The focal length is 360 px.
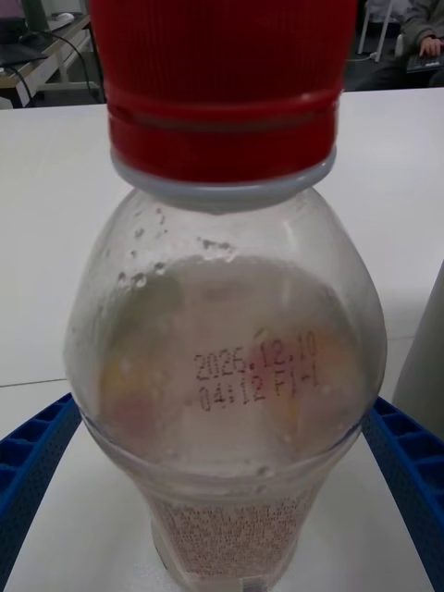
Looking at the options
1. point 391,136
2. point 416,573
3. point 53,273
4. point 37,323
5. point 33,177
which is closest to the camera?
point 416,573

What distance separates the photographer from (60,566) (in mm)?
168

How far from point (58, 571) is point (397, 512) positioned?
0.166 meters

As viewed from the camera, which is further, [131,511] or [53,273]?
[53,273]

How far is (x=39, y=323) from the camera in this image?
0.276 metres

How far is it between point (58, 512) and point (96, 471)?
0.025 m

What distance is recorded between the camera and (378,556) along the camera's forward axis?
17.0 cm

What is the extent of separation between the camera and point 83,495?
7.47 inches

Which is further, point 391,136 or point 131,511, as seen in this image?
point 391,136

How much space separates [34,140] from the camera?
52.7 centimetres

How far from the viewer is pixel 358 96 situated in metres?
0.661

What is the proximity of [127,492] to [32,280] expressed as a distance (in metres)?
0.202

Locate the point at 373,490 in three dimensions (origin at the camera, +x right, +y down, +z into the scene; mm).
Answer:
(81, 102, 190)

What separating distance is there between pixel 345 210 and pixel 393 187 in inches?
3.38

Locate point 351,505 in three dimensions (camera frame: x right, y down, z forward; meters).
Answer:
(0.067, 0.107, 0.186)

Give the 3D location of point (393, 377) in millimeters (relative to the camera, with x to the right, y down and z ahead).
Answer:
(115, 53, 240)

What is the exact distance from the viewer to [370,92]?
674 mm

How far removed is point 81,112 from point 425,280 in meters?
0.587

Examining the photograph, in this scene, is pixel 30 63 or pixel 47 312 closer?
pixel 47 312

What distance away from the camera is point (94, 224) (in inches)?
14.57

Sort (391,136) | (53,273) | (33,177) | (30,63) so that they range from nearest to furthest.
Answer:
(53,273) → (33,177) → (391,136) → (30,63)

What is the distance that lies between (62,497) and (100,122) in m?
0.551

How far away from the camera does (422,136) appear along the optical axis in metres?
0.530
